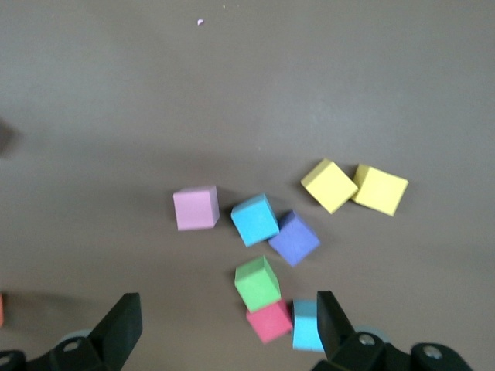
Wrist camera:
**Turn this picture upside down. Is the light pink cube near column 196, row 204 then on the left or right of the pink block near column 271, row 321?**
right

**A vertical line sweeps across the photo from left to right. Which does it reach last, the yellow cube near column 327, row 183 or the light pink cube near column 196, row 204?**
the yellow cube

